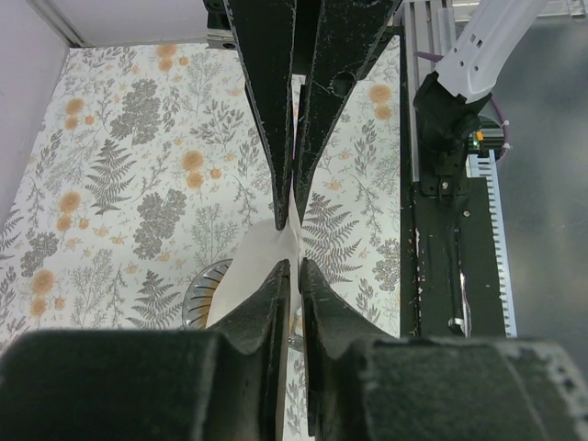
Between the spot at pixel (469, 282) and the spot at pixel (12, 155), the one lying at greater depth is the spot at pixel (12, 155).
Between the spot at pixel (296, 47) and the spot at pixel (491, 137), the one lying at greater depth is the spot at pixel (491, 137).
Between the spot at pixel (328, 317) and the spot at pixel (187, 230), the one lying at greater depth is the spot at pixel (187, 230).
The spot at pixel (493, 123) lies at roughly 58.7 cm from the camera.
